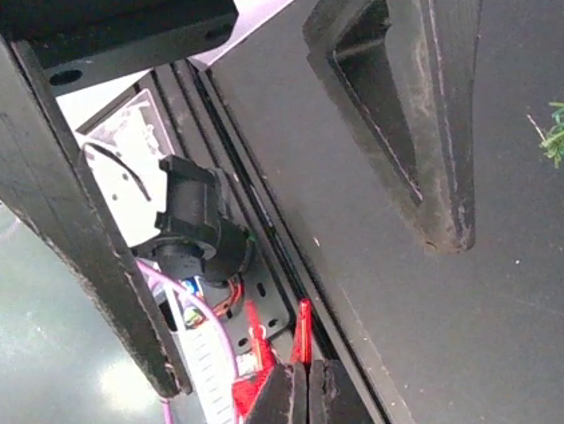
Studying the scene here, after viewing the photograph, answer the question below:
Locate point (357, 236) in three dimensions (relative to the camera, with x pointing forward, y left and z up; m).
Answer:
(0.485, -0.070, -0.022)

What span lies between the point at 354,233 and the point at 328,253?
0.103 ft

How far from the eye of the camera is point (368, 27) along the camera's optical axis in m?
0.129

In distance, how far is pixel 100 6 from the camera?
11.2cm

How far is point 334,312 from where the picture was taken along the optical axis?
47.0 centimetres

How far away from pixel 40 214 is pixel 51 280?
2.065 ft

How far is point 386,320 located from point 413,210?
34.0 cm

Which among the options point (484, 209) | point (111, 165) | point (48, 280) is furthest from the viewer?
point (48, 280)

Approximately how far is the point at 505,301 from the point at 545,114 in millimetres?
167

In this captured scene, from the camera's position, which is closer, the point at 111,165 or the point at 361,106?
the point at 361,106

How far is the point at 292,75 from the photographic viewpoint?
59.0cm

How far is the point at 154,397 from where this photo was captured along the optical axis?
522 mm

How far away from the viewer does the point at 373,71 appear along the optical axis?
13.7 cm

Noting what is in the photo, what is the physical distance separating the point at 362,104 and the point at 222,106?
51.0cm

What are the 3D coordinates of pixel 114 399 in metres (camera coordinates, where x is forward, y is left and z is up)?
(0.544, 0.173, -0.193)

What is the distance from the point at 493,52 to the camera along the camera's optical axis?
1.587 feet

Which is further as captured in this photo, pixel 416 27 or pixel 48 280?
pixel 48 280

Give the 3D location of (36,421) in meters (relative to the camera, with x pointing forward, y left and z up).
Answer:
(0.582, 0.271, -0.232)

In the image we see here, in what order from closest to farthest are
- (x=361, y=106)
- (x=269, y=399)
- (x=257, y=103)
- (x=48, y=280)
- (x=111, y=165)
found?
1. (x=269, y=399)
2. (x=361, y=106)
3. (x=111, y=165)
4. (x=257, y=103)
5. (x=48, y=280)

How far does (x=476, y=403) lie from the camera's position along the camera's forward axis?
392 mm

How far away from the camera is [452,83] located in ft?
0.331

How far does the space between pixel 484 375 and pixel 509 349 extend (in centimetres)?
2.7

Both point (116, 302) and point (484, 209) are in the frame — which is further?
point (484, 209)
